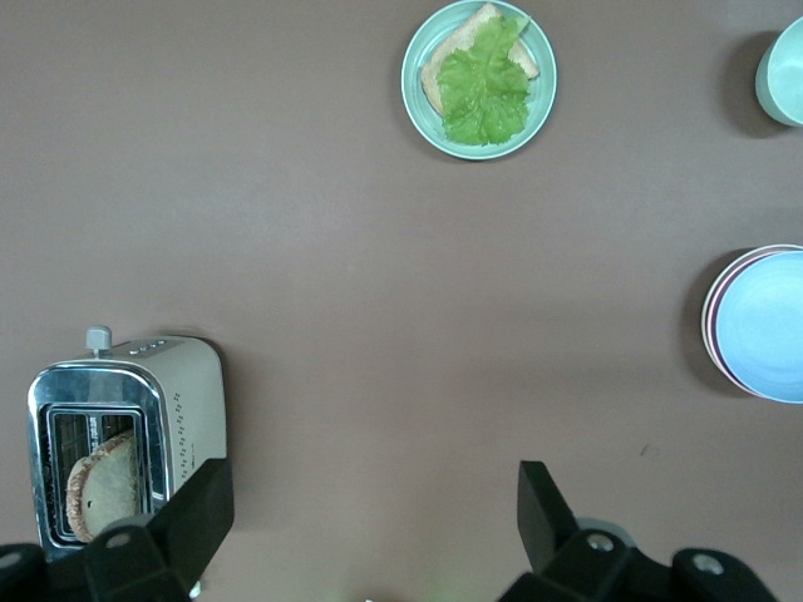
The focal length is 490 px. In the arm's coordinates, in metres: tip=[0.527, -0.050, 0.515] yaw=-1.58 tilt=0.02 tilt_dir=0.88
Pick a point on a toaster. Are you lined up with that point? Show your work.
Toaster: at (154, 388)
Going straight down, the gripper lands at: (404, 323)
Offset right in the picture: about -0.268 m
Offset up in the picture: about -0.047 m
Picture right, in the arm's axes = (cos(yaw), sin(yaw)) = (cos(-1.58), sin(-1.58)) = (-0.009, -1.000)
Picture up, in the arm's axes = (-sin(yaw), cos(yaw)) = (1.000, -0.009)
Move = offset right * picture right + offset up * picture up = -0.268 * (-0.009, -1.000) + (-0.047) * (1.000, -0.009) = (-0.045, 0.268) m
Goal = tip + move = (0.527, -0.050) + (-0.045, 0.268) = (0.482, 0.218) m
Length of the move = sqrt((-0.045)^2 + 0.268^2) = 0.272 m
Lined up (within 0.02 m)? 0.272 >= 0.02, so no
